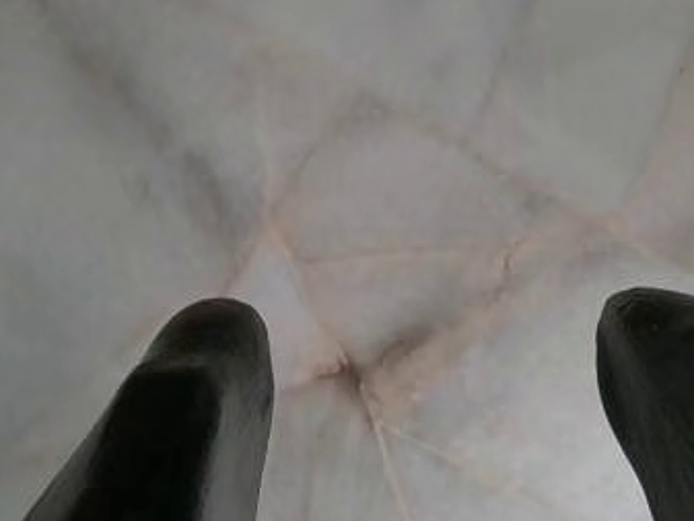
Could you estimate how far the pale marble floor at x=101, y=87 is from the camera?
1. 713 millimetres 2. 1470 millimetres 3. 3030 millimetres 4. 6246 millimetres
1
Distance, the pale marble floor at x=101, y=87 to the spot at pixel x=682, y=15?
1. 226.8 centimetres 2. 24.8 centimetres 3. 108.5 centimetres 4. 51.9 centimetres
4
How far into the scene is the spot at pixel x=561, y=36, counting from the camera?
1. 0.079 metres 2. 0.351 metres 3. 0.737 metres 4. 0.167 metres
3
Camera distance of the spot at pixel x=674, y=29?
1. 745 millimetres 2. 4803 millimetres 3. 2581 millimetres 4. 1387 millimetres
1
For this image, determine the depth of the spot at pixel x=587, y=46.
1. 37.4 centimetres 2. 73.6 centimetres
2
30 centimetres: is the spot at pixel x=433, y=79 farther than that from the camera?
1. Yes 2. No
1
